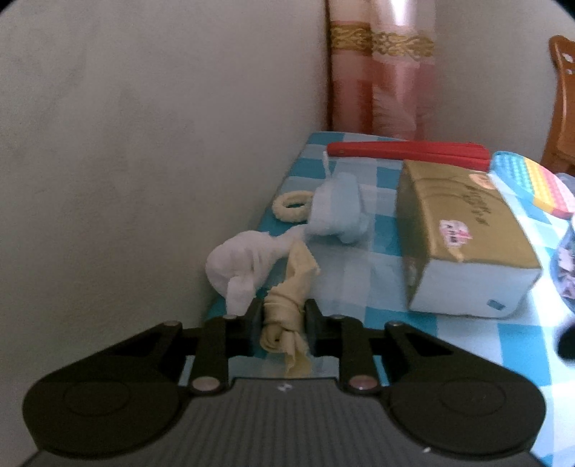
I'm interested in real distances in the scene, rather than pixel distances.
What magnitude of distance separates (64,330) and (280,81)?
0.948 feet

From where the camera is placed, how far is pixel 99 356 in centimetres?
6.1

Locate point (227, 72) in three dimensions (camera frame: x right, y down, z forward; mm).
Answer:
(-40, -118, 157)

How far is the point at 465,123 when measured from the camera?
854 millimetres

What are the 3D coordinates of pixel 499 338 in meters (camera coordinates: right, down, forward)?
(0.161, 0.073, 0.142)

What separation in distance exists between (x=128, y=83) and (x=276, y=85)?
196mm

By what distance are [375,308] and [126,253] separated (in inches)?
6.32

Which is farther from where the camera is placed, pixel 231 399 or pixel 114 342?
pixel 114 342

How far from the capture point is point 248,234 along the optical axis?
0.195 meters

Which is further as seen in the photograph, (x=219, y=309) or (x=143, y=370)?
(x=219, y=309)

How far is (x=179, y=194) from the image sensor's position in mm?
141

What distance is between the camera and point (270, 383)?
0.060m

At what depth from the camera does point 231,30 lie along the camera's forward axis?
0.144 m

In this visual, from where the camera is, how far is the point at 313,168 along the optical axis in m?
0.341

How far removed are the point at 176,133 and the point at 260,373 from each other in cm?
14.7

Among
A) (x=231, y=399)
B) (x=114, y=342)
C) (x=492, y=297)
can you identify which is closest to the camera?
(x=231, y=399)

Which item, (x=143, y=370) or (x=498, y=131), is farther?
(x=498, y=131)

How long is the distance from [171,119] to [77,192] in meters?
0.065

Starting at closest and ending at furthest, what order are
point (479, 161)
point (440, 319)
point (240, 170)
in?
1. point (440, 319)
2. point (240, 170)
3. point (479, 161)

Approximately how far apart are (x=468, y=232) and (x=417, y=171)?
0.270 ft

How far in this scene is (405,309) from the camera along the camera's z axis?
17.6cm

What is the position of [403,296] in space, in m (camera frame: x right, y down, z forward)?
(0.089, 0.041, 0.184)

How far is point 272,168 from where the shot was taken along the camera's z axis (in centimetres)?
27.8
